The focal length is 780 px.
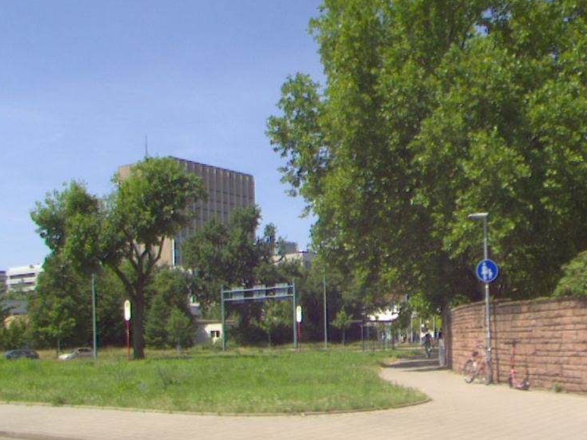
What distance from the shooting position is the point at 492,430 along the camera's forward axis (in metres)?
11.8

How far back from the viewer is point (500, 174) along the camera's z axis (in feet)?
80.2

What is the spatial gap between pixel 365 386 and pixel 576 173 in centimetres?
953

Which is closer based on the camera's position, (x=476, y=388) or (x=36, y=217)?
(x=476, y=388)

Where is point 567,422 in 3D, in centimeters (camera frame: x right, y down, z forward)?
(458, 322, 1234)

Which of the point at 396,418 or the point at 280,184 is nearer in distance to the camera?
the point at 396,418

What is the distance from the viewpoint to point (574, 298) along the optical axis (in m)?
17.2

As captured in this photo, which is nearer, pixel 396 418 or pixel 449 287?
pixel 396 418

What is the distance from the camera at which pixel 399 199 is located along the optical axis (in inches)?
1164

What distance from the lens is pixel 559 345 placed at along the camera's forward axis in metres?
17.8

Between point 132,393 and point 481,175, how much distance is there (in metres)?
12.6

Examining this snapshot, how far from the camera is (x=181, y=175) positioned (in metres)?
43.6

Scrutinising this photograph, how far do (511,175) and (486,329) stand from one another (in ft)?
16.4

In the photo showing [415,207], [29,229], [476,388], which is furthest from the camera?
[29,229]

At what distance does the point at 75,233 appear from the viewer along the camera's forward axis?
4270 cm

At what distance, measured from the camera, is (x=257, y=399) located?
17.2m

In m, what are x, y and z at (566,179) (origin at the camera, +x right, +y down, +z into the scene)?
(9.30, -1.36, 26.11)

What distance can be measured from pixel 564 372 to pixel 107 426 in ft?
33.7

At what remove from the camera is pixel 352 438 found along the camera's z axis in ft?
38.1

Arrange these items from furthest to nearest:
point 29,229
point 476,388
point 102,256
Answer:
point 29,229
point 102,256
point 476,388

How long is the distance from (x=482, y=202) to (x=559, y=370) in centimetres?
870

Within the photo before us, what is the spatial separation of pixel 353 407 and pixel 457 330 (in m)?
12.9

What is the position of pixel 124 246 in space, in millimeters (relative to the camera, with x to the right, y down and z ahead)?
(-9047, 1504, 43955)
